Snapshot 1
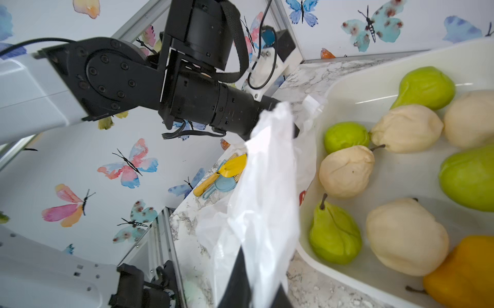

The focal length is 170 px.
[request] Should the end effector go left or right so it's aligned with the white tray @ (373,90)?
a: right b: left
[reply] a
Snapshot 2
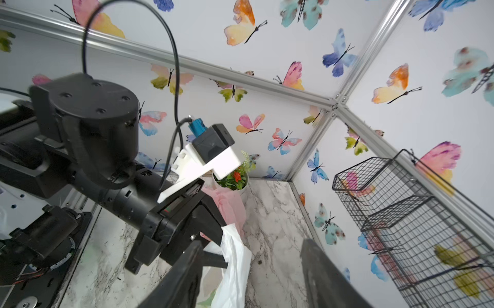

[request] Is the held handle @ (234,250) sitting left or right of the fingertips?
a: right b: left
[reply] b
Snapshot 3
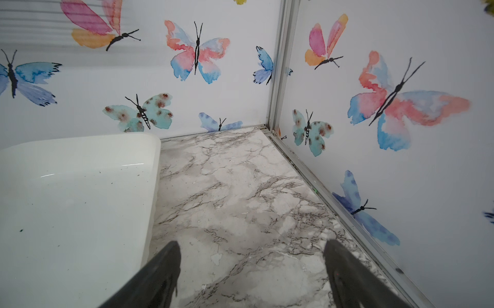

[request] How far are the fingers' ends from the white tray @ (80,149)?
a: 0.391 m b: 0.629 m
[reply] a
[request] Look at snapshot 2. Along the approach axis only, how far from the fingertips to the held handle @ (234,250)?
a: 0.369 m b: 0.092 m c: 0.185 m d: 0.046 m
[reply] d
